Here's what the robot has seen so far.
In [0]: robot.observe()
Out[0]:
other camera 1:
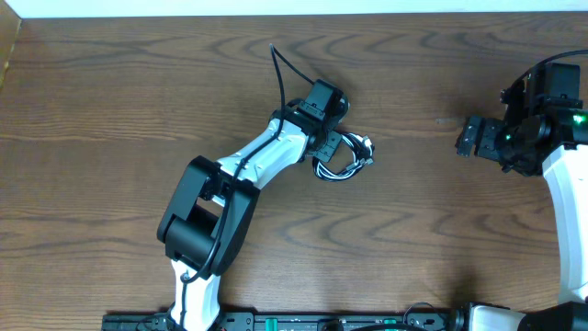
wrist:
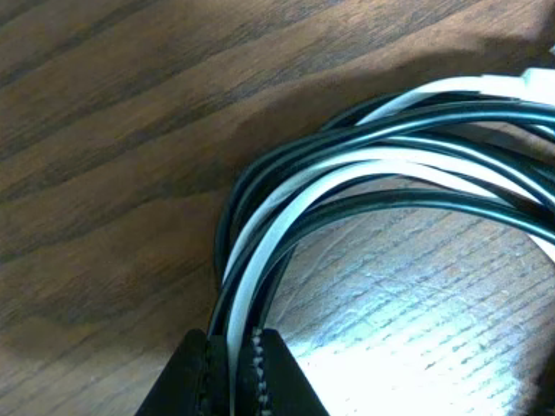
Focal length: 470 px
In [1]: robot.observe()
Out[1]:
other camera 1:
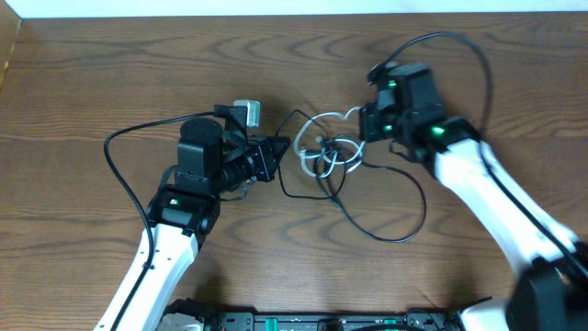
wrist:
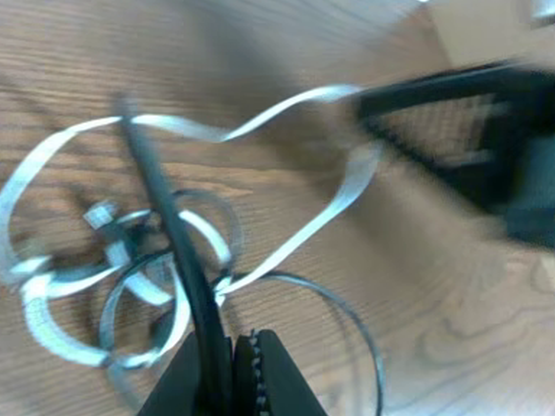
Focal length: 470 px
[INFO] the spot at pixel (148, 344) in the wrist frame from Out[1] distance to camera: 30.0 cm
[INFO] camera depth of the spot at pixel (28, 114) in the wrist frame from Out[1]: 29.2 cm
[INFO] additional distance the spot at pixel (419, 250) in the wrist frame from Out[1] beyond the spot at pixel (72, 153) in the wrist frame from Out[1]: 28.2 cm
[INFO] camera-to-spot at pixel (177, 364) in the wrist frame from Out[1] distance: 7.7 cm
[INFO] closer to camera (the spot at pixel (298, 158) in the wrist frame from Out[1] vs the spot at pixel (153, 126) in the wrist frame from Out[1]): the spot at pixel (153, 126) in the wrist frame from Out[1]
